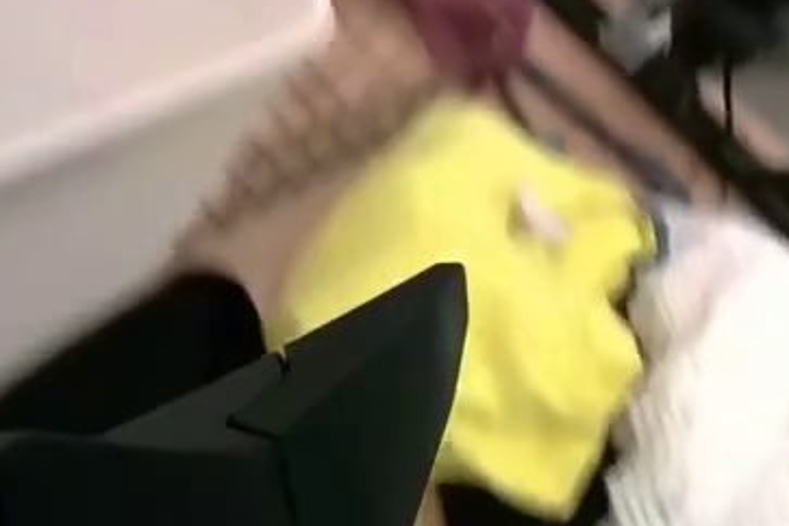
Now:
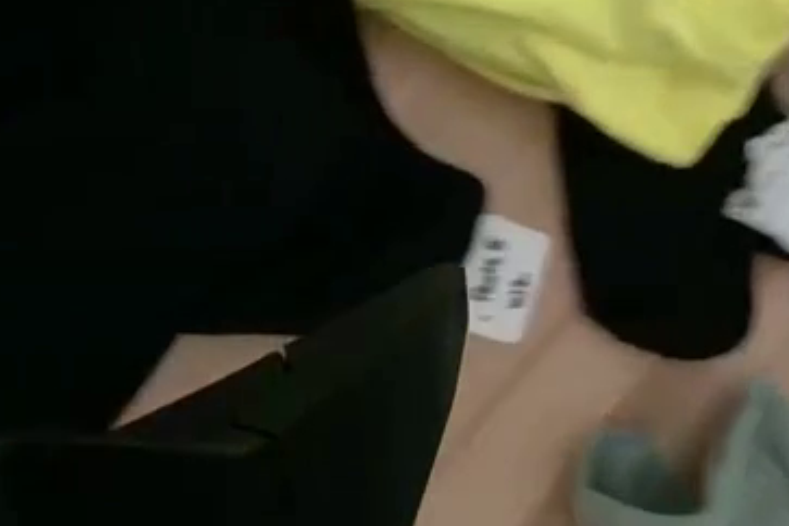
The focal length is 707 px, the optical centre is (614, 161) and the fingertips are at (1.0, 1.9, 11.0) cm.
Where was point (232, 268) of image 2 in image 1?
out of view
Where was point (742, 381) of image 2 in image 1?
out of view
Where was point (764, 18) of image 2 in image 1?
[606, 377]
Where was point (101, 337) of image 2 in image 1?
out of view
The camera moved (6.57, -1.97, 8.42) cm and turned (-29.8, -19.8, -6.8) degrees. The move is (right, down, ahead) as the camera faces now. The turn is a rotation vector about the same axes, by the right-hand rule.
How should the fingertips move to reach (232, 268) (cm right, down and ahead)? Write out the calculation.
Same point in image 1: out of view, so can't triangulate
Depth by eye ≈ 24.6 cm
Right of the camera = (x − centre x) × depth ÷ focal length = (232 − 614) × 24.6 ÷ 707 = -13.3 cm
Down from the camera = (y − centre y) × depth ÷ focal length = (268 − 161) × 24.6 ÷ 707 = 3.7 cm
Offset = (right, down, depth) − fingertips = (-13.3, 3.7, 24.6) − (1.0, 1.9, 11.0) = (-14.3, 1.8, 13.6) cm
Is that point where the fingertips would close? no
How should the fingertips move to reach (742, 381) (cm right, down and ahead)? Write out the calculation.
Same point in image 1: out of view, so can't triangulate
Depth by eye ≈ 35.0 cm
Right of the camera = (x − centre x) × depth ÷ focal length = (742 − 614) × 35.0 ÷ 707 = 6.3 cm
Down from the camera = (y − centre y) × depth ÷ focal length = (381 − 161) × 35.0 ÷ 707 = 10.9 cm
Offset = (right, down, depth) − fingertips = (6.3, 10.9, 35.0) − (1.0, 1.9, 11.0) = (5.3, 9.0, 24.0) cm
Is that point where the fingertips would close? no
